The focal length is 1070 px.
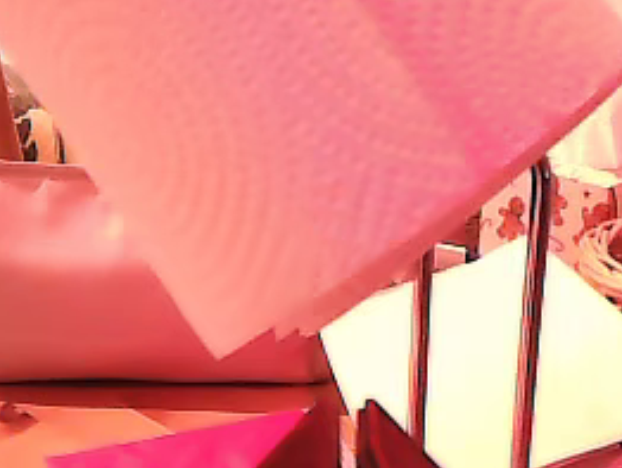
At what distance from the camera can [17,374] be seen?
70.0 cm

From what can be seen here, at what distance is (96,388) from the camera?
0.70 m

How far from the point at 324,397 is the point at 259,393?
0.04 m

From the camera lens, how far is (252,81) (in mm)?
184

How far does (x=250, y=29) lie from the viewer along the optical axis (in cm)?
18.5

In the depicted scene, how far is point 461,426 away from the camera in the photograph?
524mm

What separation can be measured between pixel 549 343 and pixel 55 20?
0.42 m

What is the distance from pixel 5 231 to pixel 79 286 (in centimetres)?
5.7

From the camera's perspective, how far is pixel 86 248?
675 millimetres

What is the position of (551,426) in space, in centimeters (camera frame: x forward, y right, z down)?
(50.3, 11.3, 9.0)

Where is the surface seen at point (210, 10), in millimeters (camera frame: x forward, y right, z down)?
(183, -17, -38)

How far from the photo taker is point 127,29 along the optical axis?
184 mm

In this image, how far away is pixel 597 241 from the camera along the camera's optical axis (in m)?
0.64

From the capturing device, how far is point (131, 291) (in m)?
0.68

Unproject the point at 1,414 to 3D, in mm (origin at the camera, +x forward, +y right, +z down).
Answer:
(670, -191, 111)
